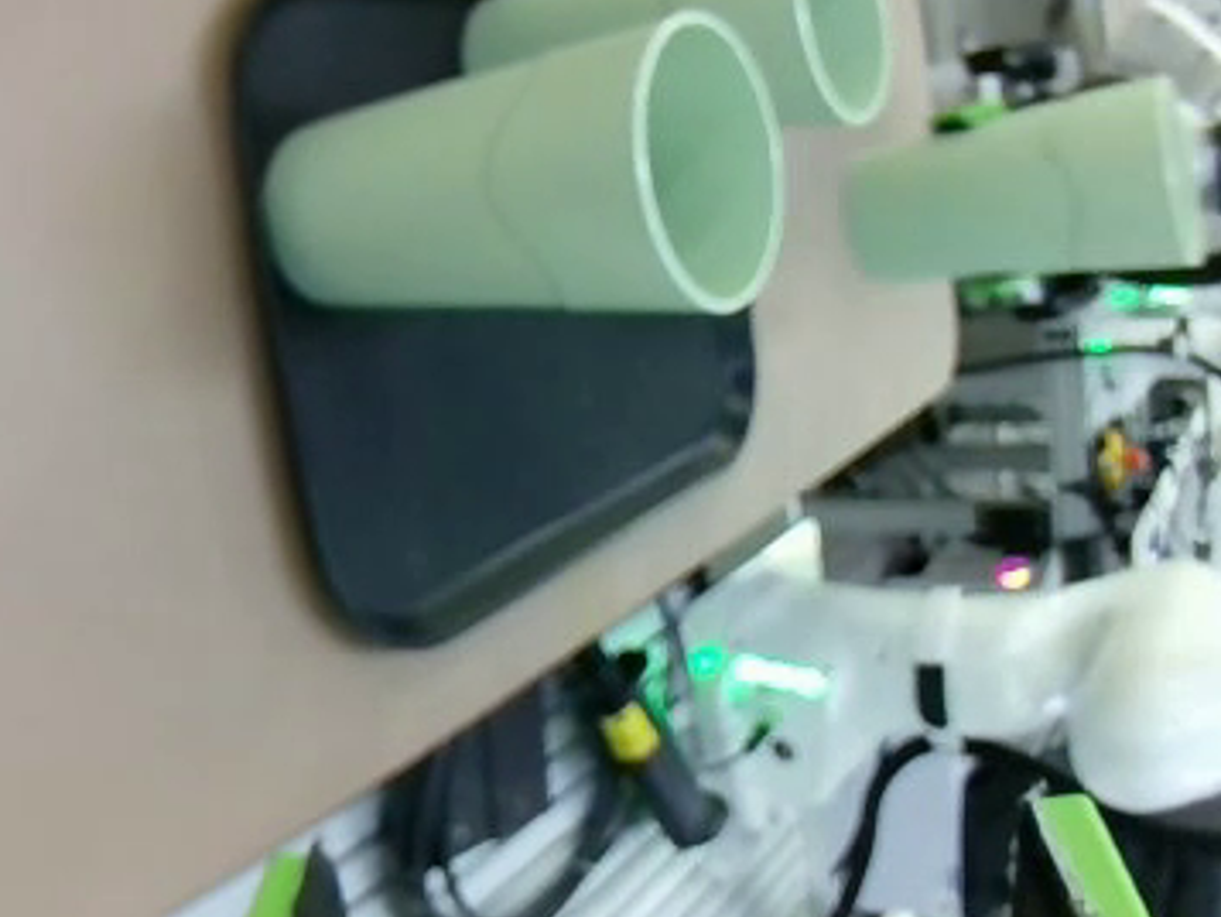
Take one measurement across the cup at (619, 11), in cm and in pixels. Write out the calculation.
Real span ≈ 16.7 cm
Edge pixels: (473, 11), (884, 11)
Span in pixels = 884 − 473 = 411 px
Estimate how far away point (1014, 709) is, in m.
0.843
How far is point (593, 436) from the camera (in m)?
0.575
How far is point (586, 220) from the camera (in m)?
0.333
